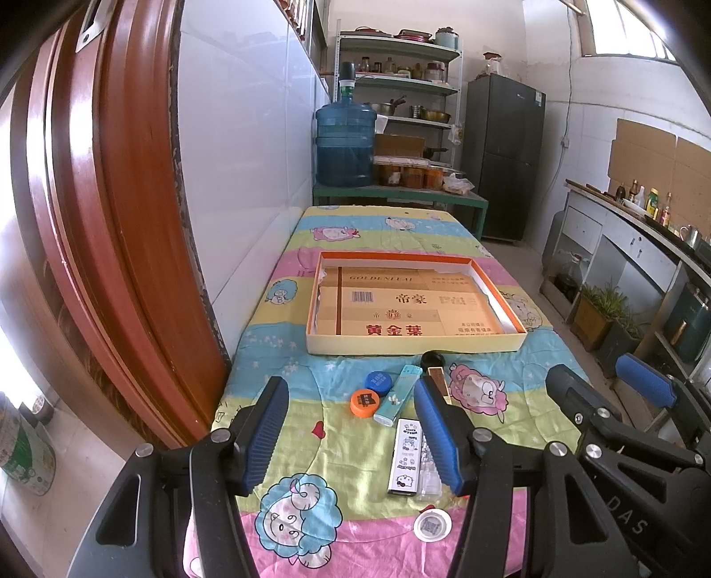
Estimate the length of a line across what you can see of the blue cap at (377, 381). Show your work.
Real size ≈ 3.0 cm
Edge pixels: (366, 375), (391, 388)
Size in pixels = √((391 - 366)² + (388 - 375)²) = 28 px
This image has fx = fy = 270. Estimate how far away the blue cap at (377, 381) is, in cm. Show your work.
Distance from the camera = focal length × real size / size in pixels = 270 × 3.0 / 28 = 28.9 cm
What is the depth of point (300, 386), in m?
0.292
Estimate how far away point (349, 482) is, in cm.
20.7
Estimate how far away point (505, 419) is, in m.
0.255
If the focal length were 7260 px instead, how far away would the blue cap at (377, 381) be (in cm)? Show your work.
Distance from the camera = focal length × real size / size in pixels = 7260 × 3.0 / 28 = 777.9 cm
